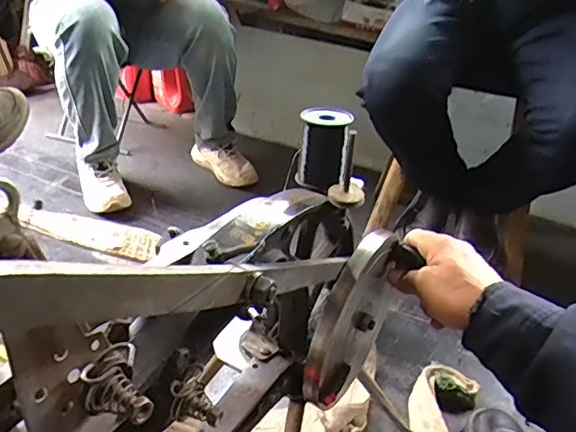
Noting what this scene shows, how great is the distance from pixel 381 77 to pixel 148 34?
2.237 ft

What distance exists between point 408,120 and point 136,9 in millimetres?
688

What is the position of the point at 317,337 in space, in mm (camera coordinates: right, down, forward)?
(25, 102, 452)

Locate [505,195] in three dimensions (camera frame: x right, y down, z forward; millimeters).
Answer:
(392, -37, 980)

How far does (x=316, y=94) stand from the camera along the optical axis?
142.9 cm

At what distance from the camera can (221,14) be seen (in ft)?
3.848

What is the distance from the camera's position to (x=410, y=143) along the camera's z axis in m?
0.945

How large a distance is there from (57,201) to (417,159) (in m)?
0.853

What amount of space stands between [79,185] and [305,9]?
706mm

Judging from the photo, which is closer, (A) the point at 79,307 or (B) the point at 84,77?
(A) the point at 79,307

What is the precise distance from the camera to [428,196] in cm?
112.0

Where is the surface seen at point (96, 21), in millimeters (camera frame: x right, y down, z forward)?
(-380, -387, 1077)

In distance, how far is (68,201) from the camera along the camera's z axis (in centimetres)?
131.1

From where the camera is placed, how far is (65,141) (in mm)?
1497

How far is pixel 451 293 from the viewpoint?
440 millimetres

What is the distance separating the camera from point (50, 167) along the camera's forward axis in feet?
4.573

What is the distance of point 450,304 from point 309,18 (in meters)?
1.080

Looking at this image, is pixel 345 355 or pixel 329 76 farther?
pixel 329 76

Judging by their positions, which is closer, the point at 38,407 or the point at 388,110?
the point at 38,407

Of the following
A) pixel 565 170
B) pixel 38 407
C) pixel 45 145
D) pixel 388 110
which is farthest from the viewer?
pixel 45 145

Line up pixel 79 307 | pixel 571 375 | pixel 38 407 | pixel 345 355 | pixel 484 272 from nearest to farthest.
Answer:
pixel 79 307 < pixel 38 407 < pixel 571 375 < pixel 484 272 < pixel 345 355

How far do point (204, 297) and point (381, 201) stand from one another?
932 millimetres

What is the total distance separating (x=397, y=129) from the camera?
36.10 inches
